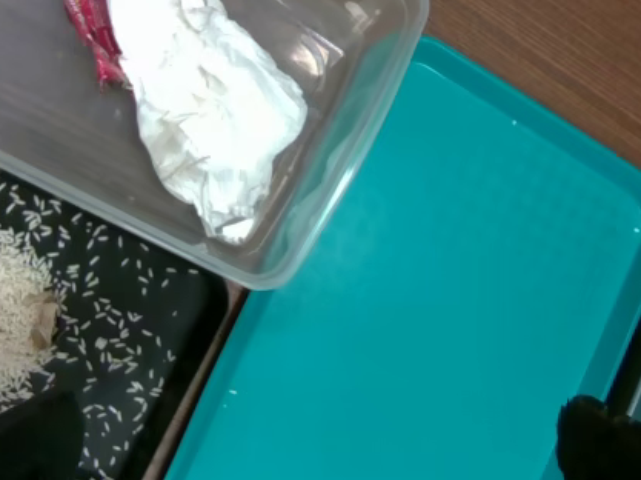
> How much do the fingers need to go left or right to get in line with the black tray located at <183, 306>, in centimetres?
I'd say 9.4 cm left.
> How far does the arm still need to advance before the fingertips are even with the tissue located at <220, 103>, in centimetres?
Approximately 23.4 cm.
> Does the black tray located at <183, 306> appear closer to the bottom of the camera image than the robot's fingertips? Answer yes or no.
No.
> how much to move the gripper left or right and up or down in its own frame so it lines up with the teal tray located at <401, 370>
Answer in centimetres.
It's 5.9 cm right and 18.3 cm down.
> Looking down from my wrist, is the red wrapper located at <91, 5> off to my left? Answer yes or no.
yes
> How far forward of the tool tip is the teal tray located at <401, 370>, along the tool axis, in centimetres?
Roughly 22.4 cm.
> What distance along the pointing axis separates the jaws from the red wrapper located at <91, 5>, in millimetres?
About 232 mm.
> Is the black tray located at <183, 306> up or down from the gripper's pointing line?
Go down.
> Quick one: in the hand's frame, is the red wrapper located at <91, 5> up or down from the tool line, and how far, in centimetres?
It's 6.7 cm up in the gripper's frame.
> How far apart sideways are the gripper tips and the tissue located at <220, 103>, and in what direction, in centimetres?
6.2 cm left or so.
